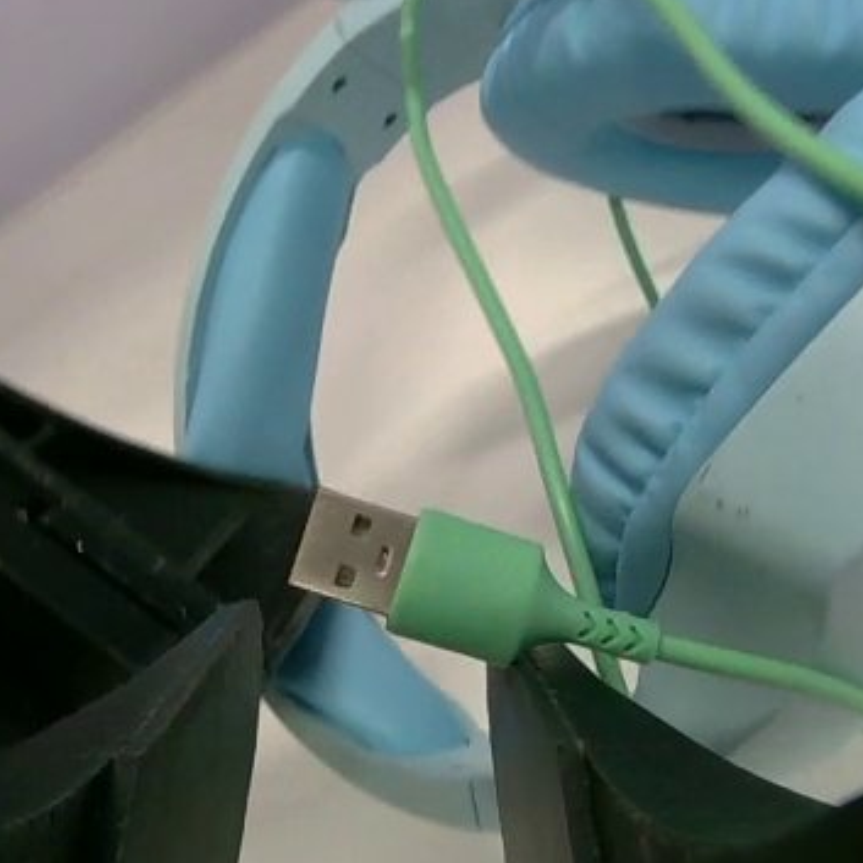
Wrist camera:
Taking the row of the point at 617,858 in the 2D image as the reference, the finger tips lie above it.
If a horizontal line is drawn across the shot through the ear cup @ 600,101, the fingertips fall below it.
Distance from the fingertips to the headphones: 7.5 centimetres.
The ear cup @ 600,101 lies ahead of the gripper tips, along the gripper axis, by 8.6 centimetres.
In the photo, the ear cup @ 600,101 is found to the right of the gripper.
